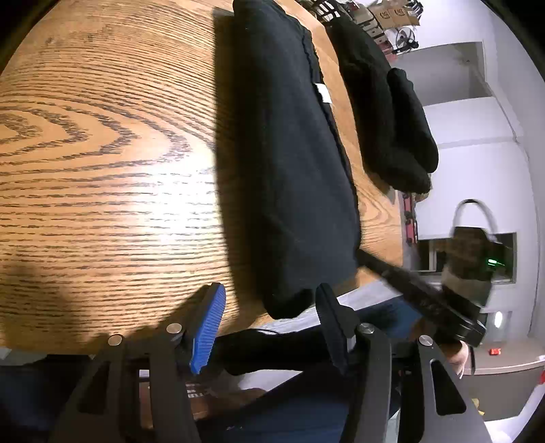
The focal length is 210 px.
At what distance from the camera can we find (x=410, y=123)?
0.281 meters

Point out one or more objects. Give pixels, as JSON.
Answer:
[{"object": "folded black garment", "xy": [289, 170]}, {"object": "wood-grain table", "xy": [103, 153]}, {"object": "small white label", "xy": [323, 93]}]

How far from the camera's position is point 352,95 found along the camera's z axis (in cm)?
32.8

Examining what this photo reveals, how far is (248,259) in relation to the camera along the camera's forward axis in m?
0.134

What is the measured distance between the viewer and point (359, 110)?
32.4cm

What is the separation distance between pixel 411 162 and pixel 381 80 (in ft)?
0.578

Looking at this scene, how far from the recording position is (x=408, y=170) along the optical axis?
30.5 centimetres

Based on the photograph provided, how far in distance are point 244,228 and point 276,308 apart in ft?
0.180

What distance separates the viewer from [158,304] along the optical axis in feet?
0.297

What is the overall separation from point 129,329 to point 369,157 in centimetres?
38.2

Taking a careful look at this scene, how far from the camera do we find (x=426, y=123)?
27.6 centimetres

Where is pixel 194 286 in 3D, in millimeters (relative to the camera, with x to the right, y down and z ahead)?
(-41, 29, 106)

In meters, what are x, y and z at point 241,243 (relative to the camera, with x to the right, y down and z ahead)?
(-0.018, 0.007, 0.130)

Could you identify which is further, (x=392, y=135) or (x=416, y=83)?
(x=416, y=83)

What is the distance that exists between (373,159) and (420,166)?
0.107m

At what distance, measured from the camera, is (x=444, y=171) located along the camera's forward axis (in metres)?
2.233

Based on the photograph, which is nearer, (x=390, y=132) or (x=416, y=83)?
(x=390, y=132)
